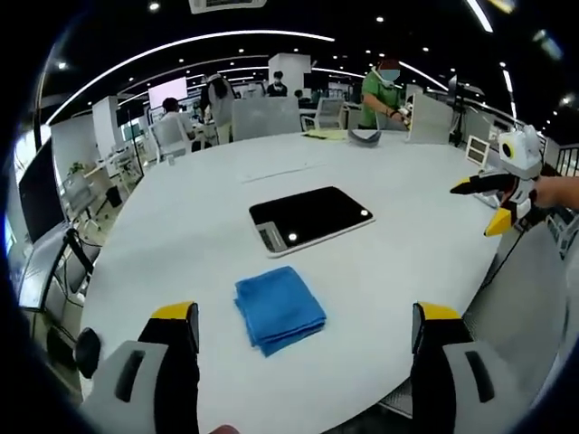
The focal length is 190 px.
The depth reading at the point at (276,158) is 700mm.
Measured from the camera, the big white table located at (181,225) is 377mm away.
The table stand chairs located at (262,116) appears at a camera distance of 1078mm.
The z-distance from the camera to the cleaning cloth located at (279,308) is 213mm.
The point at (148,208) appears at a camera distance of 447mm.
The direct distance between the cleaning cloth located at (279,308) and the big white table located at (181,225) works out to 311mm.
